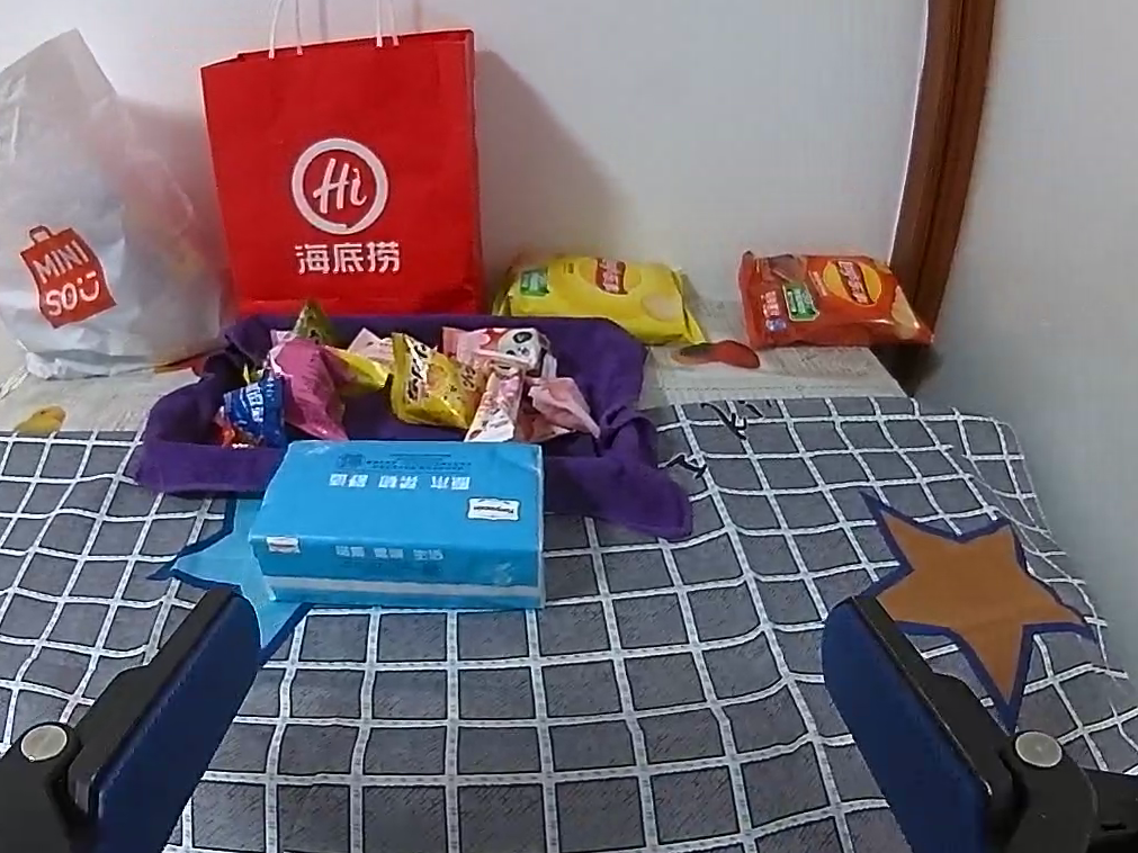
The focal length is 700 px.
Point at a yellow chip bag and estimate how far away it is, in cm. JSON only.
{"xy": [637, 294], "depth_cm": 63.2}
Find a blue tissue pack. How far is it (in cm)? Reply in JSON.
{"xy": [361, 522], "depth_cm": 34.6}
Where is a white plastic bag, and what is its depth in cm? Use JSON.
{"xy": [87, 243], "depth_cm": 50.3}
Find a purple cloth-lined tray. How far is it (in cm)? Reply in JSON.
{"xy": [612, 477], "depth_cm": 42.2}
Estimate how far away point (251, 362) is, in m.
0.56
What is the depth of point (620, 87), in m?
0.60
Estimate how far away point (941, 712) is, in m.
0.07
